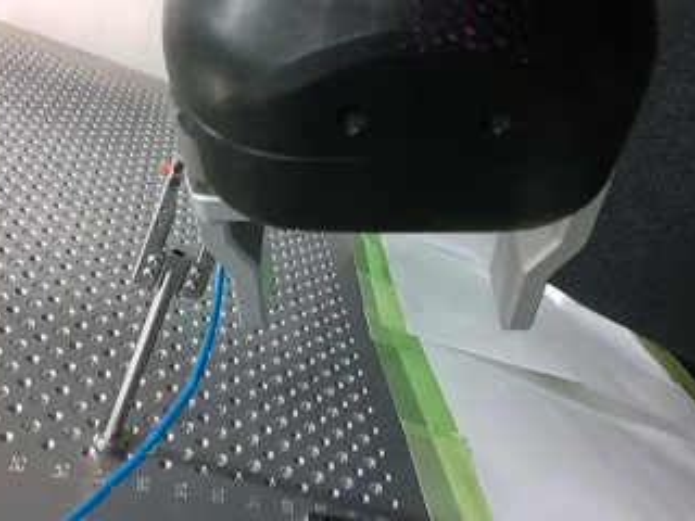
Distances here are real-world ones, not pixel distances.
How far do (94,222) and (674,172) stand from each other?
67.0 cm

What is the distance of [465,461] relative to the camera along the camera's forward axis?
0.463 metres

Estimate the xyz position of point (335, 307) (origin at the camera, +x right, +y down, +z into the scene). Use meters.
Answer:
(-0.010, 0.040, 0.568)

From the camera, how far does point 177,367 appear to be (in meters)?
0.420

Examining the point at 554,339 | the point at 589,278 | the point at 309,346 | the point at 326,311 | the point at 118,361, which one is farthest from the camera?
the point at 589,278

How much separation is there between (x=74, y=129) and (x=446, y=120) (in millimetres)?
638

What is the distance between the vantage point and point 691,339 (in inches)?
32.86

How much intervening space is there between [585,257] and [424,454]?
1.737ft

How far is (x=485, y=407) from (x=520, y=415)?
36mm

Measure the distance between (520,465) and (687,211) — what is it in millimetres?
479

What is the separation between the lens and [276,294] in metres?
0.546

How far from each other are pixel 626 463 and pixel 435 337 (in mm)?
193

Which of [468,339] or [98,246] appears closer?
[98,246]

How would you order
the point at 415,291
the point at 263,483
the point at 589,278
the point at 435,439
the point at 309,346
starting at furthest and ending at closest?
the point at 589,278 > the point at 415,291 > the point at 309,346 > the point at 435,439 > the point at 263,483

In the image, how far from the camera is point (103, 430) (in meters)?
0.350

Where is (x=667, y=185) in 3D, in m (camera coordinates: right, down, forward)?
(0.392, -0.091, 0.821)

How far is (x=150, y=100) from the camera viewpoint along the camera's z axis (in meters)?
0.792

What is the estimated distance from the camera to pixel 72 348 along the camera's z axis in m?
0.393

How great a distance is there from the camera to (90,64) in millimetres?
811

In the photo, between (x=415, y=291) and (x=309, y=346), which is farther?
(x=415, y=291)

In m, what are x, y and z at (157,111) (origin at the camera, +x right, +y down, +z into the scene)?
(-0.222, -0.174, 0.774)

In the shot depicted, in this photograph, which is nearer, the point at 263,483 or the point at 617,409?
the point at 263,483

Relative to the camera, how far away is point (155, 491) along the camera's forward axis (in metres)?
0.332
